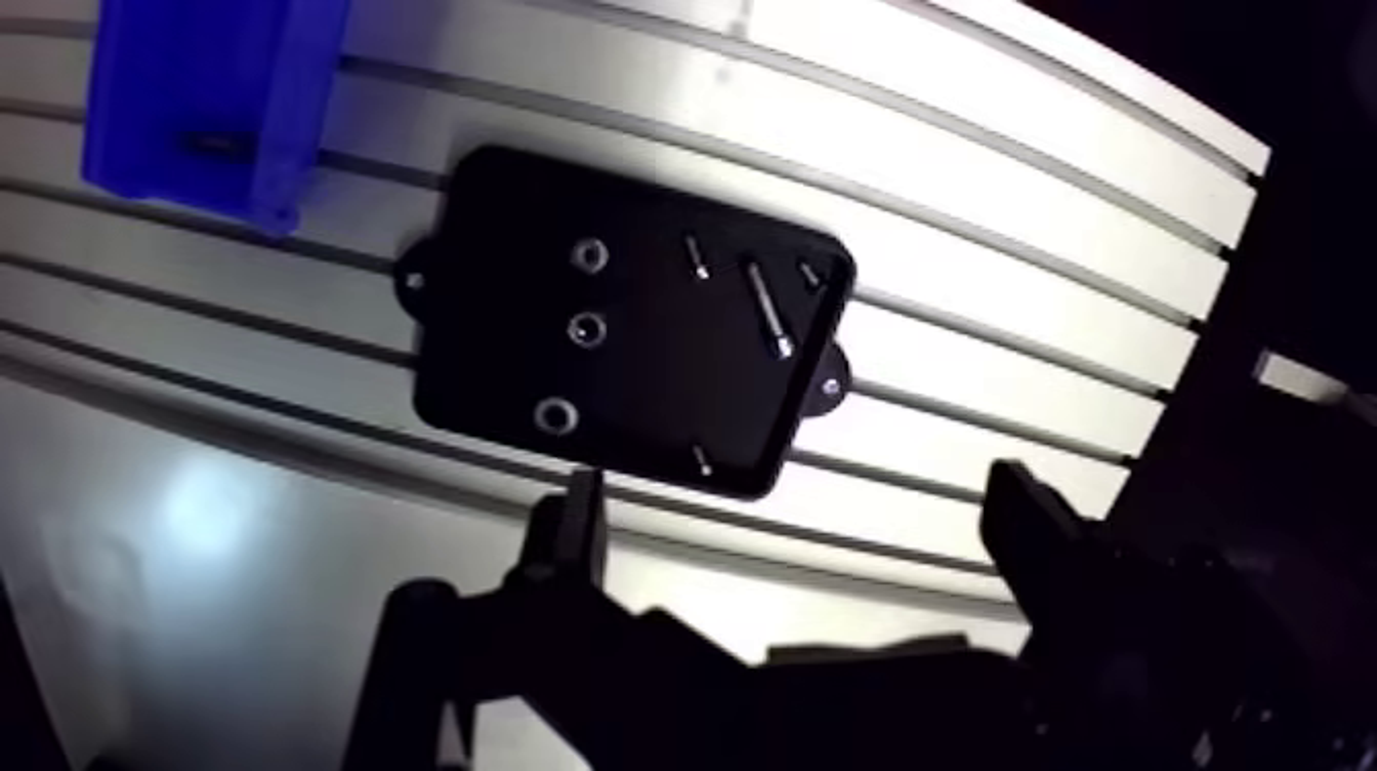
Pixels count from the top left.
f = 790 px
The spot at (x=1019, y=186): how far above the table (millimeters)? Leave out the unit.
0

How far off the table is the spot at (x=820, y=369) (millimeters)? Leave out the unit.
16

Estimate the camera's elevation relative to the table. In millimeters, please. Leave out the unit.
381

